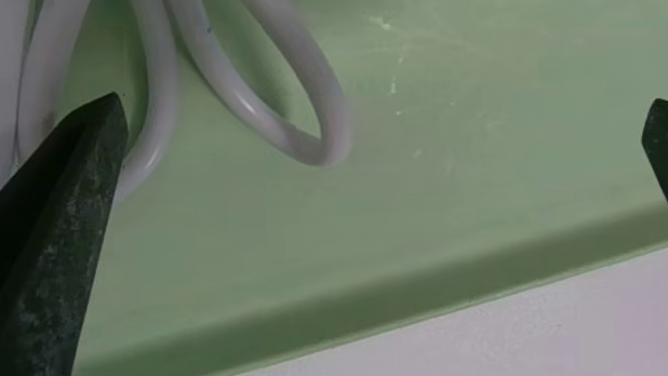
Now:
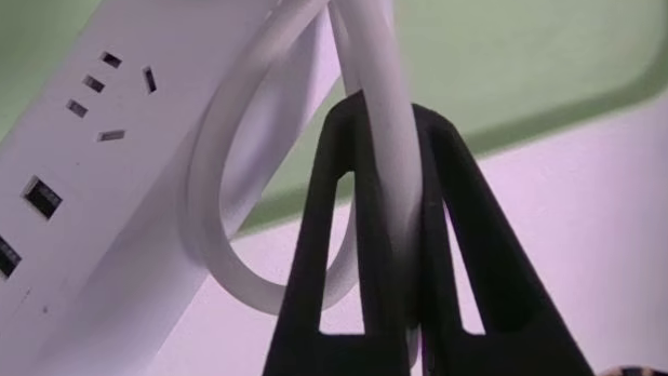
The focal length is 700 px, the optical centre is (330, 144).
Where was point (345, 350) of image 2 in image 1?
on the gripper
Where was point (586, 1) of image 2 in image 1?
out of view
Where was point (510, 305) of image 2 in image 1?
on the gripper
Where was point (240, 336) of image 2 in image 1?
out of view
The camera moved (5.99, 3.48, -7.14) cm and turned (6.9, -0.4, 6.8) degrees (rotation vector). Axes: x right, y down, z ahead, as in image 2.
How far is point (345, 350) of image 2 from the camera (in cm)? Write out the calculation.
In image 1: it moves with the camera, so can't triangulate
Estimated depth ≈ 9.9 cm
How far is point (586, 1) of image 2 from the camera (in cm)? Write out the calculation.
In image 1: out of view, so can't triangulate
Estimated depth ≈ 30.1 cm
